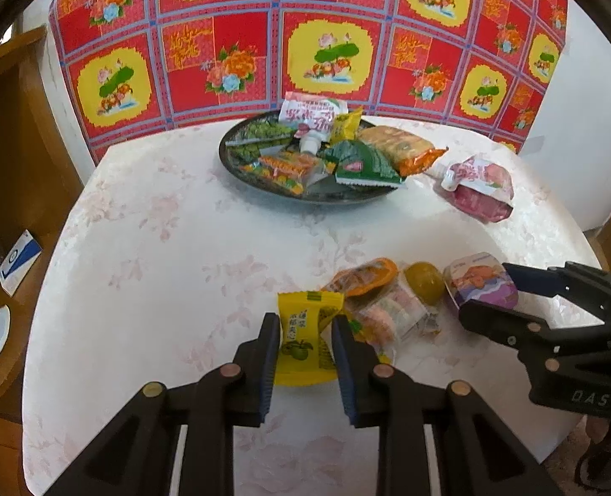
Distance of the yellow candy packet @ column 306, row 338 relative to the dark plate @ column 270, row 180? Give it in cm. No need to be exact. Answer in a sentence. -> The dark plate @ column 270, row 180 and the yellow candy packet @ column 306, row 338 are 11 cm apart.
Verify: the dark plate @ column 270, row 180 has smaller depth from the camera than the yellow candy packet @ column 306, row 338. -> no
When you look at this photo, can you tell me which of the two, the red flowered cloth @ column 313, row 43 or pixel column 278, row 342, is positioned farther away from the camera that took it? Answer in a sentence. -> Of the red flowered cloth @ column 313, row 43 and pixel column 278, row 342, the one sitting further away is the red flowered cloth @ column 313, row 43.
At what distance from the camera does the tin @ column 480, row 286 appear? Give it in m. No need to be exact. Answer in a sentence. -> Seen from the camera, the tin @ column 480, row 286 lies at a depth of 0.13 m.
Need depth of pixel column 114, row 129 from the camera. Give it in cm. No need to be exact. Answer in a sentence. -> The camera sees pixel column 114, row 129 at a depth of 26 cm.
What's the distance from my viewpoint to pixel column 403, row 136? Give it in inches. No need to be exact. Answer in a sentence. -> Seen from the camera, pixel column 403, row 136 lies at a depth of 8 in.
